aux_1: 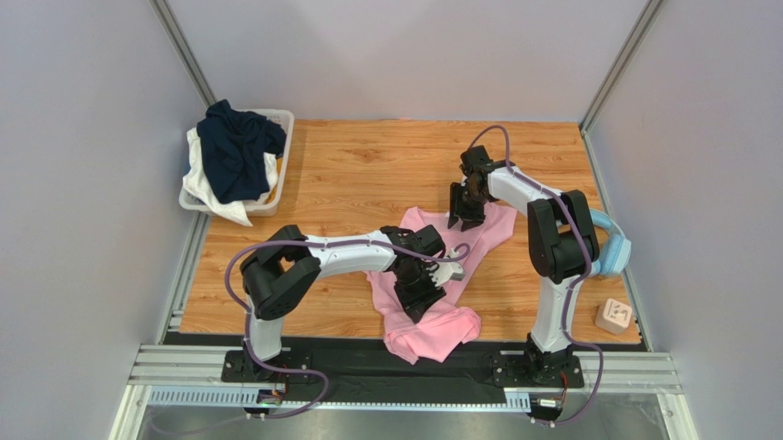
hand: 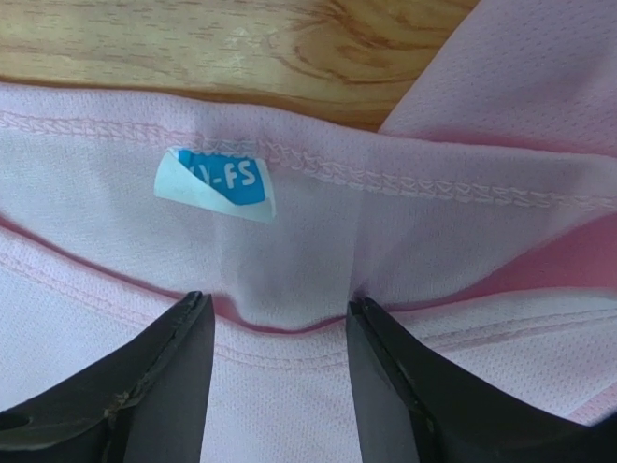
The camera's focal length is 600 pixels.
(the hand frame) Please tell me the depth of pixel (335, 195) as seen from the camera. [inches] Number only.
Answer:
5.1
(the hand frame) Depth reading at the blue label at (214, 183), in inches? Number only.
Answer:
5.2
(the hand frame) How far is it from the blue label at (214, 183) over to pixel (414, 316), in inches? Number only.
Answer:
2.2
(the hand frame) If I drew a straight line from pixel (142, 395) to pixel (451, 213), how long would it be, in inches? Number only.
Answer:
2.8
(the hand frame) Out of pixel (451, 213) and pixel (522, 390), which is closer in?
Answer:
pixel (451, 213)
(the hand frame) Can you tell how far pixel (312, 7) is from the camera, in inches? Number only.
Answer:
4.4
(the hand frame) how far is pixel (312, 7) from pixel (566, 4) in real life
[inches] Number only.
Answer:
1.7
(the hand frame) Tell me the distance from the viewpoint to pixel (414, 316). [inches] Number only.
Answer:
5.6
